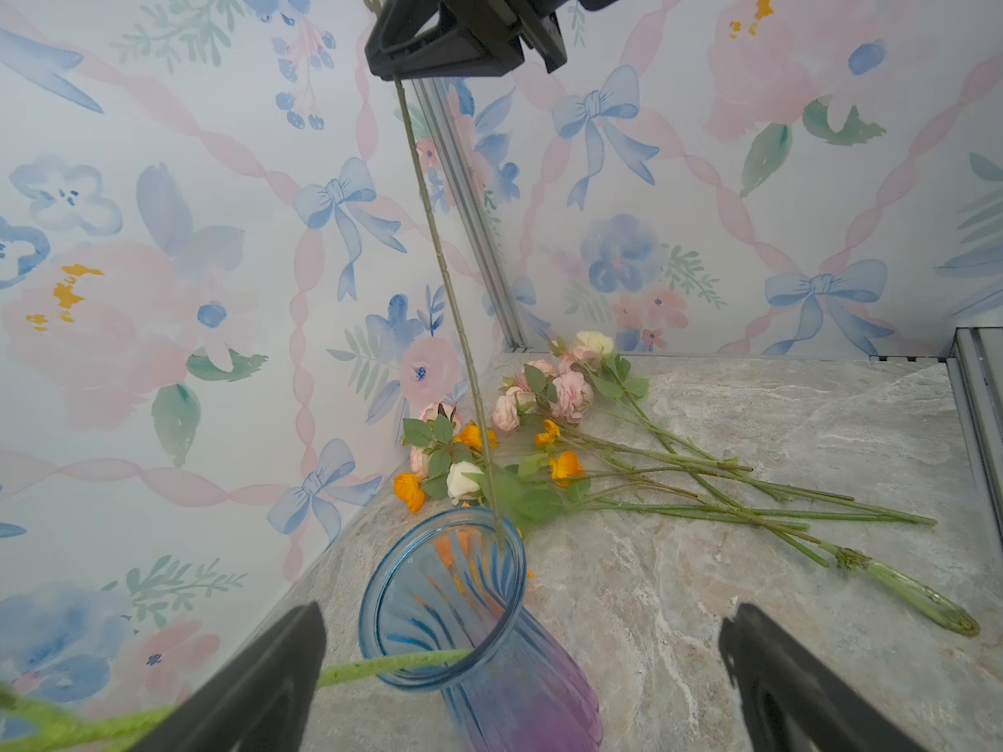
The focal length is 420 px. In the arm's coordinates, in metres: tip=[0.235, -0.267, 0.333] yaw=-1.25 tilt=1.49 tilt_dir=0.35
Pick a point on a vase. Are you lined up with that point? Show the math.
Vase: pixel (518, 690)
Going straight down, the gripper lands: below the picture
Gap right in the picture ≈ -0.063 m
Gap up in the picture ≈ 0.077 m
Picture right, in the arm's axes = (cos(yaw), sin(yaw)) = (cos(-1.25), sin(-1.25)) = (0.315, -0.949)
Picture up, in the arm's axes = (-sin(yaw), cos(yaw)) = (0.949, 0.315)
Move = gap right × picture right + gap up × picture up = -0.063 × (0.315, -0.949) + 0.077 × (0.949, 0.315) = (0.053, 0.084) m
New position = tip + move = (0.235, -0.267) + (0.053, 0.084) = (0.288, -0.183) m
Length of the move = √(0.053² + 0.084²) = 0.099 m
Lined up (within 0.02 m)? 0.099 ≥ 0.02, so no
